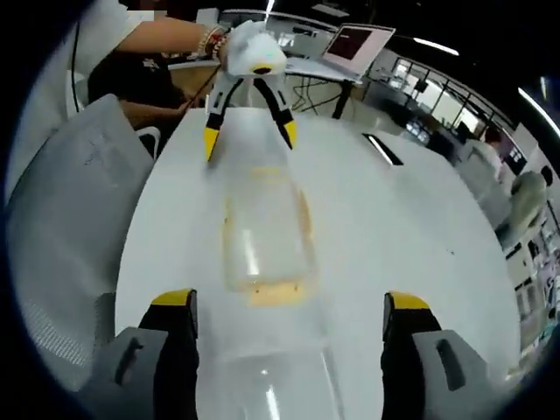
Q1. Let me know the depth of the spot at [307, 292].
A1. About 7.7 inches

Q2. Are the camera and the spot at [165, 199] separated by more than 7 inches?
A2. Yes

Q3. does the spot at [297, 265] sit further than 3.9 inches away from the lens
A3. Yes

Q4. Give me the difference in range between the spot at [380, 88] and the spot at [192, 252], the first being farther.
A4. About 139.9 inches

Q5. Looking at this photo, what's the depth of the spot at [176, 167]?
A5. About 10.7 inches

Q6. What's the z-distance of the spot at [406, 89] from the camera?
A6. About 141.5 inches

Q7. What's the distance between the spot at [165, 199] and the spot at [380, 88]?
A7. About 219.7 inches

